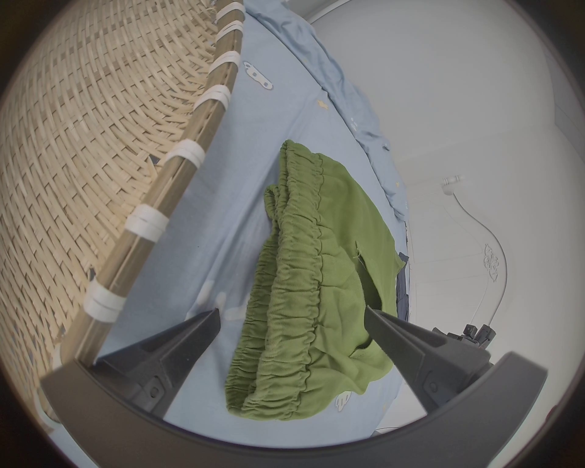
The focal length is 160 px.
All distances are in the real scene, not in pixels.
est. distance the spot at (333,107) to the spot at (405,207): 651 mm
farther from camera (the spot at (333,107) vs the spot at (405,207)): the spot at (405,207)
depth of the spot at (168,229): 67 mm
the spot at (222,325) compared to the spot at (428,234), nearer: the spot at (222,325)
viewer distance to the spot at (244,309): 89 mm
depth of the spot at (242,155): 109 mm
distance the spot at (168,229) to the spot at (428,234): 1286 mm
